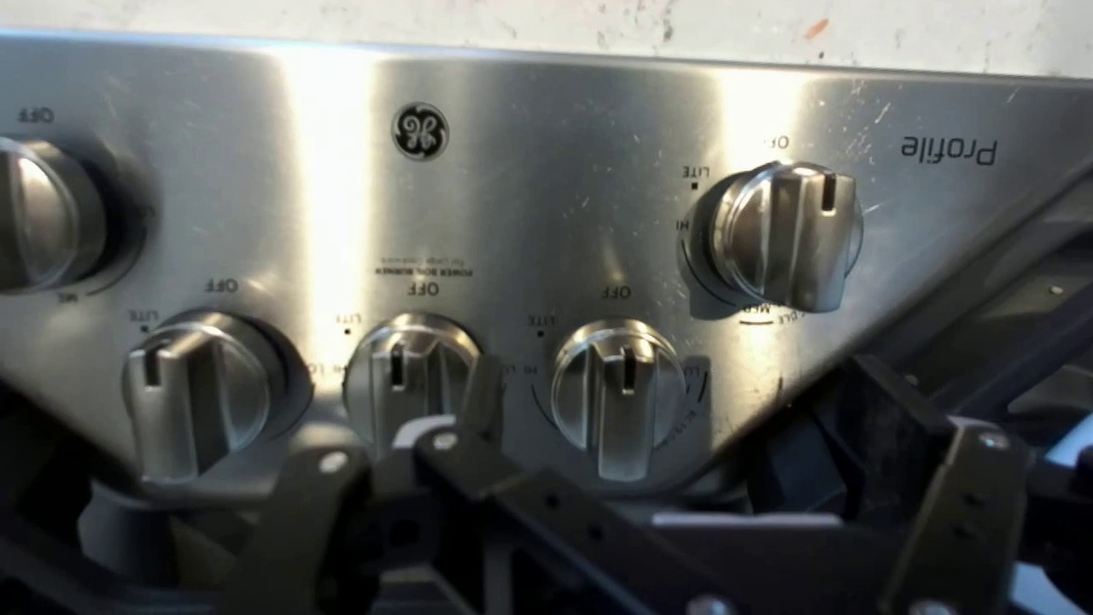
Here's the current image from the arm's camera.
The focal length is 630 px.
Operator: Which is horizontally closer to the right edge of the image, the half-hidden knob at pixel 202,381 or the bigger knob at pixel 783,227?
[a] the half-hidden knob
[b] the bigger knob
Robot: b
Operator: Would a gripper entering from the left border of the photo reach the half-hidden knob at pixel 202,381 sooner than one entering from the right border?
[a] yes
[b] no
Robot: a
